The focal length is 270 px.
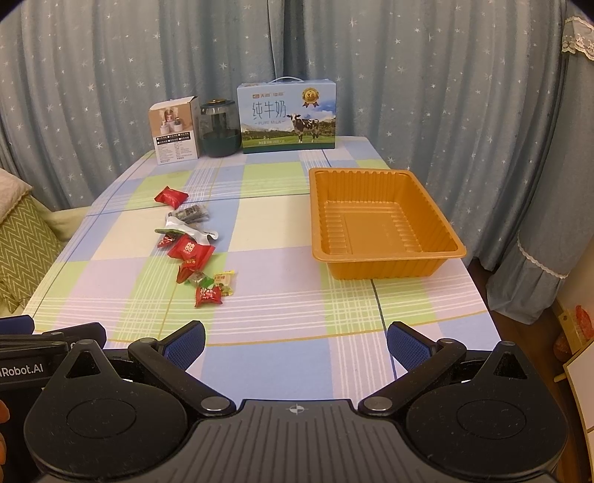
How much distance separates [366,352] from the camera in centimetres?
30.6

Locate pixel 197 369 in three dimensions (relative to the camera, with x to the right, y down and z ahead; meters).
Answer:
(-0.116, 0.131, 0.294)

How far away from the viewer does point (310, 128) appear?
739mm

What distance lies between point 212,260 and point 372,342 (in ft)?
0.90

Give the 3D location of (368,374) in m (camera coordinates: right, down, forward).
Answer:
(0.080, 0.131, 0.285)

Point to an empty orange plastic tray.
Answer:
(379,223)

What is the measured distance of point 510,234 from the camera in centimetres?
119.5

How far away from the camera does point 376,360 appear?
297 mm

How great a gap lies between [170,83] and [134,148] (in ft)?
1.04

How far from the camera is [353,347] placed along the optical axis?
1.024ft

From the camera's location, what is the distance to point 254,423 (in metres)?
0.05

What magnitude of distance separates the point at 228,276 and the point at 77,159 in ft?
3.81

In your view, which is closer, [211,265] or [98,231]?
[211,265]

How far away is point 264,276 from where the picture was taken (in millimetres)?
405

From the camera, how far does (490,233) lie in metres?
1.29

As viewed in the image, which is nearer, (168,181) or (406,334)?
(406,334)

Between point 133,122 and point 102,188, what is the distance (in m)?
0.38

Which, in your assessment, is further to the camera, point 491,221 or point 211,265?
point 491,221
